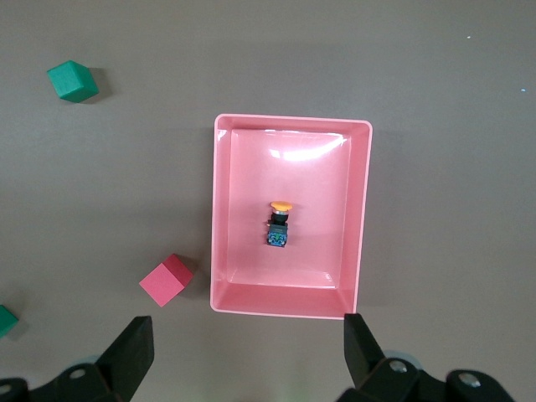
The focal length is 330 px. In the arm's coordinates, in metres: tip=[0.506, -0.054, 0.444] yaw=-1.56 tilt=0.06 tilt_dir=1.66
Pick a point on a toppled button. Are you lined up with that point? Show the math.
Toppled button: at (278, 224)
Where the gripper would land: (276, 207)
Offset right in the picture ≈ 0.004 m
Offset up in the picture ≈ -0.030 m
Picture right, in the arm's axes = (cos(yaw), sin(yaw)) = (cos(-1.56), sin(-1.56)) = (0.011, -1.000)
Picture up, in the arm's axes = (-sin(yaw), cos(yaw)) = (1.000, 0.011)
Move = offset right · picture right + offset up · picture up = 0.004 · (0.011, -1.000) + (-0.030) · (1.000, 0.011) = (-0.030, -0.004) m
New position = tip + move = (0.506, -0.054) + (-0.030, -0.004) = (0.476, -0.058) m
Distance to move = √((-0.030)² + (-0.004)²) = 0.030 m
Lined up (within 0.02 m)? 0.030 ≥ 0.02, so no
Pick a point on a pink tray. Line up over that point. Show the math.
Pink tray: at (222, 210)
Where the gripper would land: (276, 207)
Offset right in the picture ≈ -0.093 m
Offset up in the picture ≈ -0.003 m
Picture right, in the arm's axes = (cos(yaw), sin(yaw)) = (cos(-1.56), sin(-1.56)) = (0.011, -1.000)
Picture up, in the arm's axes = (-sin(yaw), cos(yaw)) = (1.000, 0.011)
Move = offset right · picture right + offset up · picture up = -0.093 · (0.011, -1.000) + (-0.003) · (1.000, 0.011) = (-0.004, 0.093) m
New position = tip + move = (0.506, -0.054) + (-0.004, 0.093) = (0.502, 0.039) m
Distance to move = √((-0.004)² + 0.093²) = 0.093 m
Lined up before moving (within 0.02 m)? 0.093 ≥ 0.02, so no
